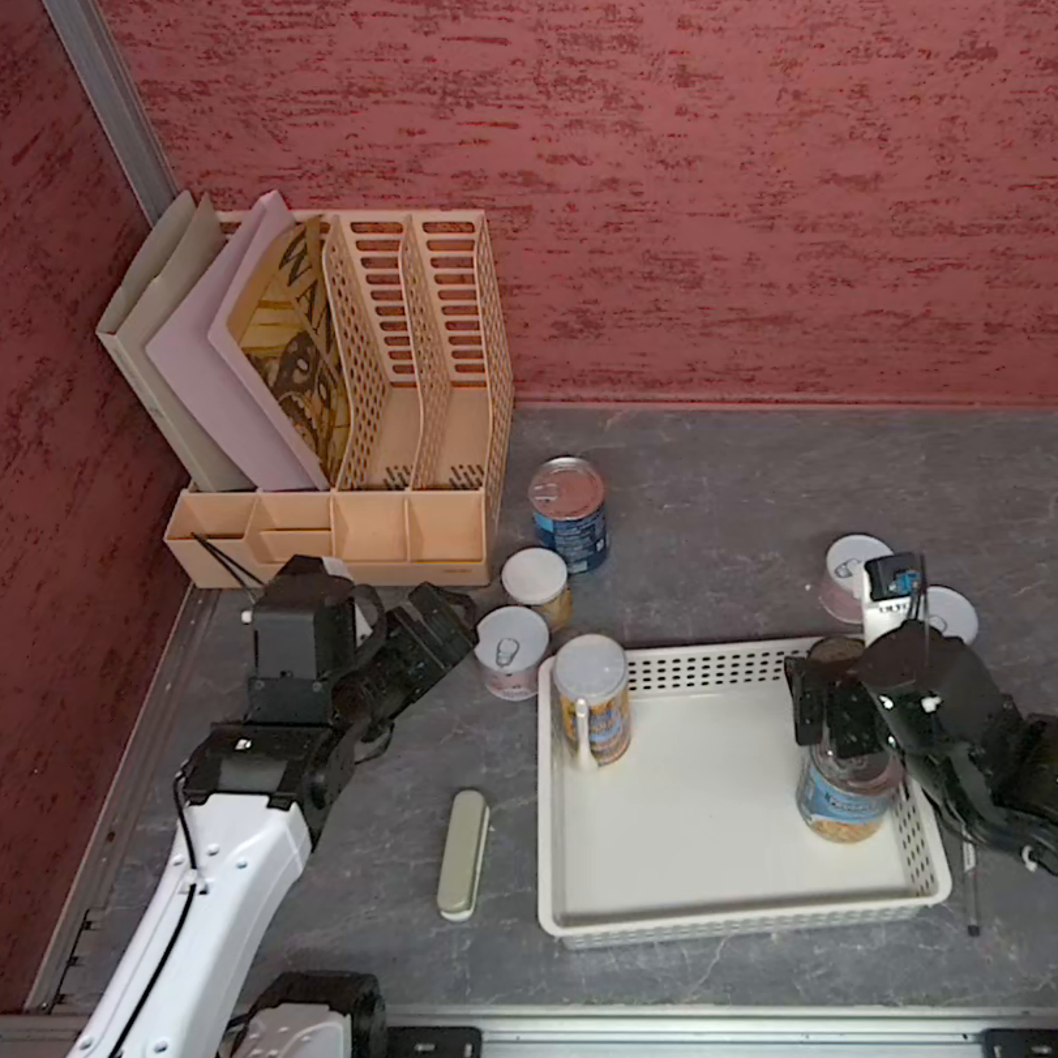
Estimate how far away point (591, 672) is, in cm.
83.4
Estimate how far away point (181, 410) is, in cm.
93.5
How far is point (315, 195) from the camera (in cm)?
103.3
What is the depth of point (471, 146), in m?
0.983
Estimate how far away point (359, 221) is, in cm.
104.8
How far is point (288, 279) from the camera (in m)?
1.009
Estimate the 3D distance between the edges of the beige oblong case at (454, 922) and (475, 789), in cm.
11.1
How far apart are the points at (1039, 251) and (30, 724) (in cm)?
113.1
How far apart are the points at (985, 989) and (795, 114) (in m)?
0.830
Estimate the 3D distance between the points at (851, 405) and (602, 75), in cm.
54.9
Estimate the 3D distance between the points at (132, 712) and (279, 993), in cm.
46.7
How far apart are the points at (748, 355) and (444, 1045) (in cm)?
81.6
